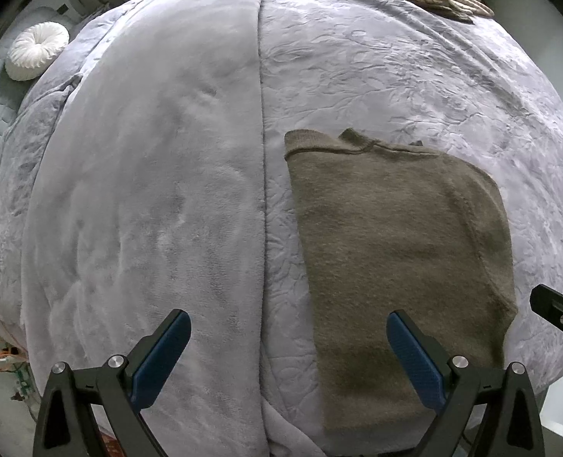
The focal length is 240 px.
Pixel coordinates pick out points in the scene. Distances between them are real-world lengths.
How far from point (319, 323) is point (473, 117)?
43.1 centimetres

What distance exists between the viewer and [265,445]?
200mm

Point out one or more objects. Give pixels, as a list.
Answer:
- white round pleated cushion (37, 50)

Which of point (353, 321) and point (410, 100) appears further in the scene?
point (410, 100)

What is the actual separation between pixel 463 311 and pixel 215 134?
37.4cm

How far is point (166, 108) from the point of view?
0.296 m

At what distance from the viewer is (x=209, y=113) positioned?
29.8cm

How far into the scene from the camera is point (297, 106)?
0.300 meters

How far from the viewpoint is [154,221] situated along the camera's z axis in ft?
0.904

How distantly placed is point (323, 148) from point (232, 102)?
151 millimetres

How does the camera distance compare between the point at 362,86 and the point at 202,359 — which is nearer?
the point at 202,359

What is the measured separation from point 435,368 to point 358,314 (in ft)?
0.503

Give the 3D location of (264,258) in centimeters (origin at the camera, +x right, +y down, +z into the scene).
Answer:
(-2.0, 3.4, 27.2)

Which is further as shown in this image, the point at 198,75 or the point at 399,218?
the point at 198,75

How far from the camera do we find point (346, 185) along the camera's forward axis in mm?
256

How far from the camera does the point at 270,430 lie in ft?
0.684

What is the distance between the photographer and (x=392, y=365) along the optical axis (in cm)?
18.8

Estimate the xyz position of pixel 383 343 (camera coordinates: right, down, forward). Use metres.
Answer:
(0.098, 0.110, 0.193)
